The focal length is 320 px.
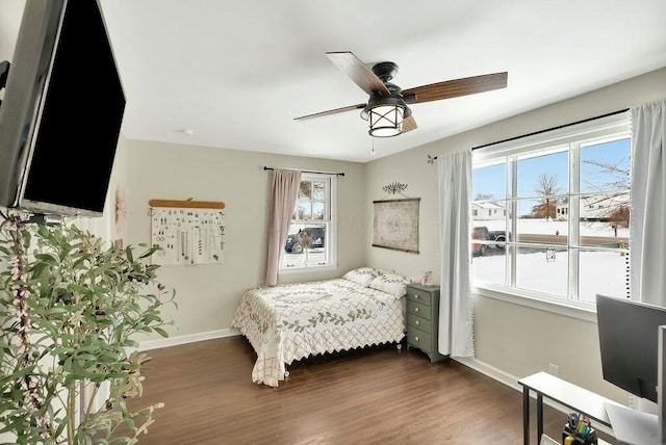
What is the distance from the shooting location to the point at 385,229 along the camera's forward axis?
4.77 metres

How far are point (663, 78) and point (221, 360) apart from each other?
4.41m

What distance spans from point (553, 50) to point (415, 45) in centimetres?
82

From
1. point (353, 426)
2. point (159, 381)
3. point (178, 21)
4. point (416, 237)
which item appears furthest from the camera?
point (416, 237)

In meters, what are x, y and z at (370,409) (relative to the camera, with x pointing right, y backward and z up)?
(0.31, -2.61, -1.51)

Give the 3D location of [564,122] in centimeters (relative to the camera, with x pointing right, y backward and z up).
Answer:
(188, -263, 82)

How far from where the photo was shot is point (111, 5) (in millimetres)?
1501

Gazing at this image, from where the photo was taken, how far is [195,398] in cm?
277

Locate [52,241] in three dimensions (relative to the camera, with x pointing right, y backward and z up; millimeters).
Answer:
(-690, -796, -47)

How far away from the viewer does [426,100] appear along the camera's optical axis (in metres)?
2.06

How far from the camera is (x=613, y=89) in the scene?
7.70 feet

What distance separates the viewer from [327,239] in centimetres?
508

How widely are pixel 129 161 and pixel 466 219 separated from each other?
388 centimetres

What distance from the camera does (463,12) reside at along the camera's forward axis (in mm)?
1545

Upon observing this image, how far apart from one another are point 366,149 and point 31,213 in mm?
3840

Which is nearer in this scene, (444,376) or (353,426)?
(353,426)

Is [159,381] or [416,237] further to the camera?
[416,237]

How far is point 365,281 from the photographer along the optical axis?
4418 millimetres

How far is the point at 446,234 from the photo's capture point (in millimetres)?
3502

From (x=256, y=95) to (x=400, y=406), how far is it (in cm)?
275

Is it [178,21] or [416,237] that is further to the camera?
[416,237]

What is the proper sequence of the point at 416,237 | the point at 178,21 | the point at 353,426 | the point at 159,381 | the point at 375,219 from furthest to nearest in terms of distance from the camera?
the point at 375,219
the point at 416,237
the point at 159,381
the point at 353,426
the point at 178,21

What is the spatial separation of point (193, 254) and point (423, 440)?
10.6ft
